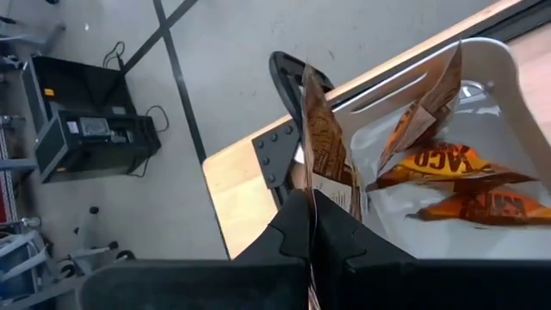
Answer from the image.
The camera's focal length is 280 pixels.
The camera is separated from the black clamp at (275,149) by 30 centimeters.
